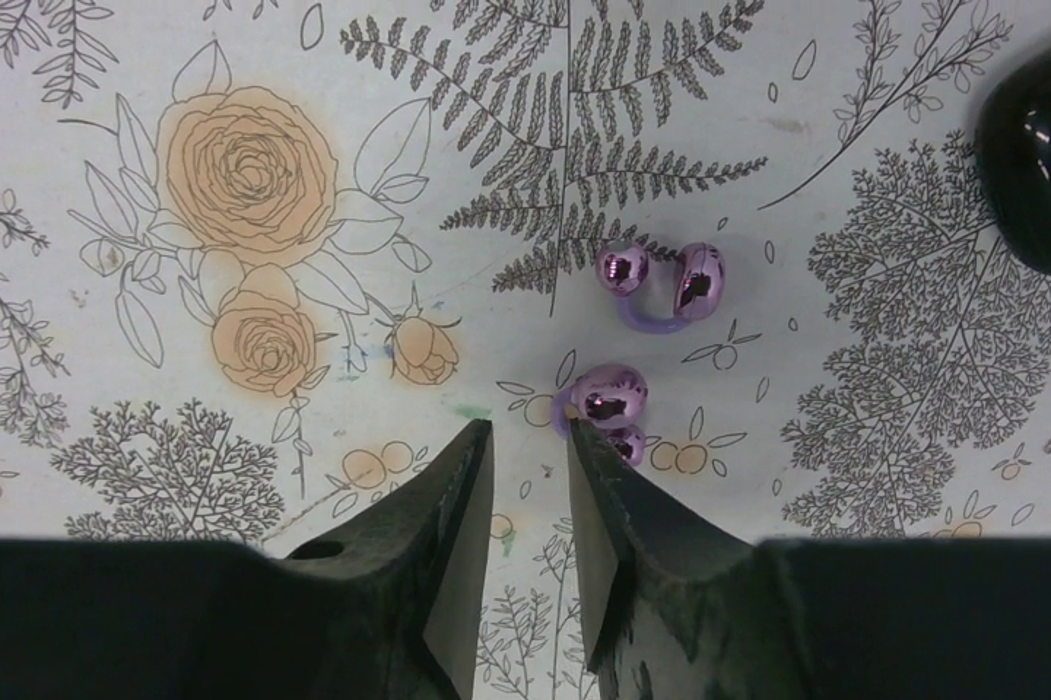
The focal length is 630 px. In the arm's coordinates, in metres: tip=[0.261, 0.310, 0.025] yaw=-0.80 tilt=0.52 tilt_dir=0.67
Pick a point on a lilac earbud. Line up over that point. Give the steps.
Lilac earbud: at (624, 255)
Going straight down, the gripper lands at: (525, 398)
Gap right in the picture ≈ 0.023 m
Gap up in the picture ≈ 0.039 m
Picture right, in the arm's axes = (cos(yaw), sin(yaw)) = (cos(-0.80), sin(-0.80)) = (0.697, -0.717)
Picture up, in the arm's axes = (-sin(yaw), cos(yaw)) = (0.717, 0.697)
Move = gap right × picture right + gap up × picture up = 0.023 × (0.697, -0.717) + 0.039 × (0.717, 0.697) = (0.044, 0.011) m
Goal = tip + move = (0.261, 0.310) + (0.044, 0.011) = (0.305, 0.321) m
Length of the move = √(0.044² + 0.011²) = 0.045 m
Lined up before the move (within 0.02 m)? 0.045 ≥ 0.02, so no
